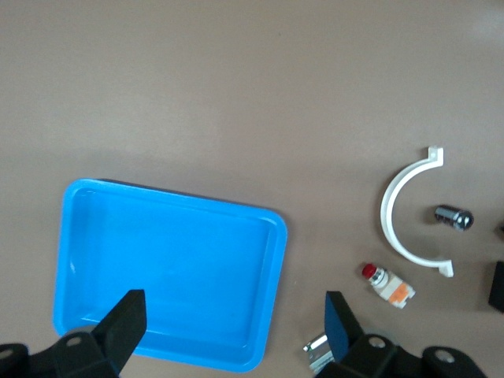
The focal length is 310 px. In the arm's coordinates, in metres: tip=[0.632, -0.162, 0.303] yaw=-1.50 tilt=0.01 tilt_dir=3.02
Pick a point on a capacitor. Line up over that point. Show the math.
Capacitor: pixel (461, 220)
Going straight down, the gripper lands at: (248, 215)
Error right in the picture ~ 0.296 m
Error up in the picture ~ -0.008 m
Picture right, in the arm's axes = (cos(yaw), sin(yaw)) = (cos(-1.50), sin(-1.50)) = (0.071, -0.997)
Picture up, in the arm's axes = (-sin(yaw), cos(yaw)) = (0.997, 0.071)
Move = error right * picture right + error up * picture up = 0.296 * (0.071, -0.997) + (-0.008) * (0.997, 0.071) = (0.013, -0.296) m
Goal = tip + move = (0.632, -0.162) + (0.013, -0.296) = (0.645, -0.458) m
Distance to move = sqrt(0.013**2 + (-0.296)**2) = 0.296 m
Lined up already (within 0.02 m)? 0.296 >= 0.02, so no
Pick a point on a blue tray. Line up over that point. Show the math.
Blue tray: pixel (203, 256)
Going straight down, the gripper lands at: (248, 215)
Error right in the picture ~ -0.072 m
Error up in the picture ~ -0.069 m
Picture right, in the arm's axes = (cos(yaw), sin(yaw)) = (cos(-1.50), sin(-1.50)) = (0.071, -0.997)
Picture up, in the arm's axes = (-sin(yaw), cos(yaw)) = (0.997, 0.071)
Move = error right * picture right + error up * picture up = -0.072 * (0.071, -0.997) + (-0.069) * (0.997, 0.071) = (-0.074, 0.067) m
Goal = tip + move = (0.632, -0.162) + (-0.074, 0.067) = (0.558, -0.095) m
Distance to move = sqrt((-0.074)**2 + 0.067**2) = 0.100 m
Lined up already (within 0.02 m)? 0.100 >= 0.02, so no
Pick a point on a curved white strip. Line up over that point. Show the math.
Curved white strip: pixel (435, 159)
Going straight down, the gripper lands at: (248, 215)
Error right in the picture ~ 0.275 m
Error up in the picture ~ 0.076 m
Picture right, in the arm's axes = (cos(yaw), sin(yaw)) = (cos(-1.50), sin(-1.50)) = (0.071, -0.997)
Picture up, in the arm's axes = (-sin(yaw), cos(yaw)) = (0.997, 0.071)
Move = error right * picture right + error up * picture up = 0.275 * (0.071, -0.997) + 0.076 * (0.997, 0.071) = (0.095, -0.269) m
Goal = tip + move = (0.632, -0.162) + (0.095, -0.269) = (0.727, -0.431) m
Distance to move = sqrt(0.095**2 + (-0.269)**2) = 0.285 m
Lined up already (within 0.02 m)? 0.285 >= 0.02, so no
